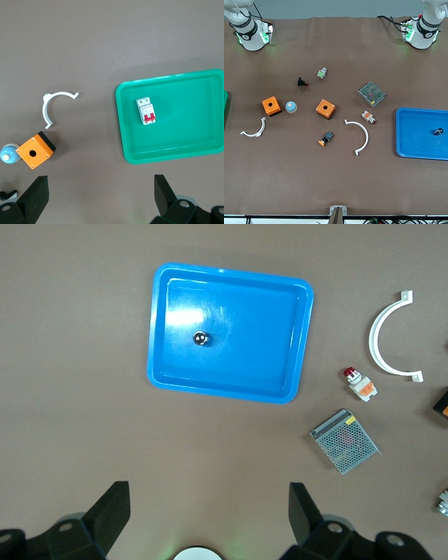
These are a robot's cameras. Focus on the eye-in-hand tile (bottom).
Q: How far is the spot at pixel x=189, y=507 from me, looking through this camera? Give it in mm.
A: That's 691 mm.
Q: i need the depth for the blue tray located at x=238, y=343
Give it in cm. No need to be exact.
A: It's about 61 cm away.
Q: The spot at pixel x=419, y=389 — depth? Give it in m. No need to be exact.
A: Maybe 0.62 m.
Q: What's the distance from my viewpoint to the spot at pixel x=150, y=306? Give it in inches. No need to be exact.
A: About 24 in from the camera.
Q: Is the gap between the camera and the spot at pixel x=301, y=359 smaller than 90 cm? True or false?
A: true
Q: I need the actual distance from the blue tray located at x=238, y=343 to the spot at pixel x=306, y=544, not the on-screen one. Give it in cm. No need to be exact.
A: Roughly 54 cm.
